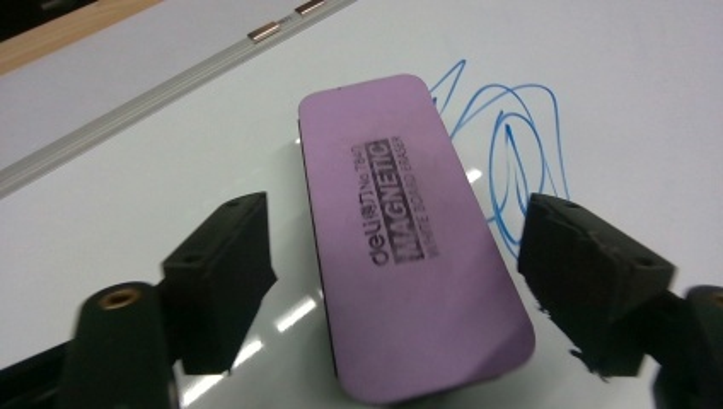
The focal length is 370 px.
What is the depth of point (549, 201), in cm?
8.9
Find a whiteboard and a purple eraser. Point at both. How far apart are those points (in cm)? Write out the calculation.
Whiteboard: pixel (609, 65), depth ≈ 17.8 cm
Purple eraser: pixel (430, 328), depth ≈ 9.6 cm
Gap in the image plane ≈ 14.3 cm
Depth gap = 17.8 - 9.6 = 8.2 cm
Distance = sqrt(gap in the image plane^2 + depth gap^2) = sqrt(14.3^2 + 8.2^2) = 16.5 cm
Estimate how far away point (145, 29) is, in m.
0.253
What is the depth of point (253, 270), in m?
0.084
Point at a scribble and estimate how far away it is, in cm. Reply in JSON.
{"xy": [508, 120], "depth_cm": 16.5}
